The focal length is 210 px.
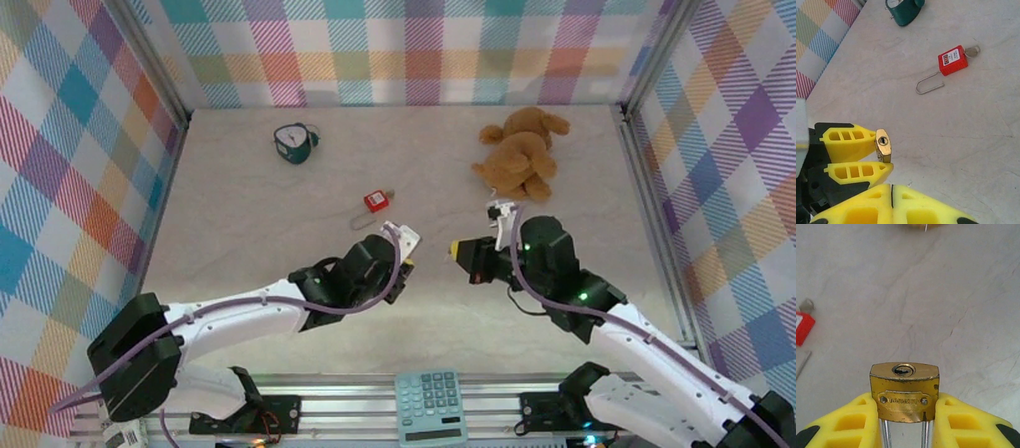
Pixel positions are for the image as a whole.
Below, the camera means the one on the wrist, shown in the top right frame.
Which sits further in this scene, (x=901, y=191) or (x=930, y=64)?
(x=930, y=64)

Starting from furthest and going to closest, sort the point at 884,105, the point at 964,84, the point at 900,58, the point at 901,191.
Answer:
the point at 900,58 > the point at 884,105 > the point at 964,84 > the point at 901,191

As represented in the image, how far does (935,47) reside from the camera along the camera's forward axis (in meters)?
0.446

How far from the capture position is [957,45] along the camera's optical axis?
0.415 meters

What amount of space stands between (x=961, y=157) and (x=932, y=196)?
6.9 centimetres

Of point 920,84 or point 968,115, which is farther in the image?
point 920,84

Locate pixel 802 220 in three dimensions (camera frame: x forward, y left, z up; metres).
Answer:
(0.150, 0.081, -0.083)

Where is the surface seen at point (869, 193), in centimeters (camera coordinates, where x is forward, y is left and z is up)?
(7.9, 1.5, -3.2)

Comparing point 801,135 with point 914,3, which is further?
point 914,3

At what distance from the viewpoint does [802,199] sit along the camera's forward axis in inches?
5.59

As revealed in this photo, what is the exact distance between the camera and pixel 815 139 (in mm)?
175

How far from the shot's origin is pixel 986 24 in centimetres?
39.9

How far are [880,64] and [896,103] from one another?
0.155 meters

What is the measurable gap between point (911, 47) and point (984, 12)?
0.162 m

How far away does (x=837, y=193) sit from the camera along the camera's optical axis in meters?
0.156

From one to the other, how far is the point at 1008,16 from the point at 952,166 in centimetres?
27.8

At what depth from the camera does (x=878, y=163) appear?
0.190 m

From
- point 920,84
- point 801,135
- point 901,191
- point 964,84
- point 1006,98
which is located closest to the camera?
point 901,191

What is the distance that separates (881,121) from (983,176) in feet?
0.728

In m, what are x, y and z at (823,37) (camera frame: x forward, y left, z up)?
(0.740, 0.309, 0.273)

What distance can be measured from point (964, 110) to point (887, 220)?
29.2 cm

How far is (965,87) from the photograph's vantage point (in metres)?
0.357

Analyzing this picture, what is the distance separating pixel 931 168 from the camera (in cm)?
31.8
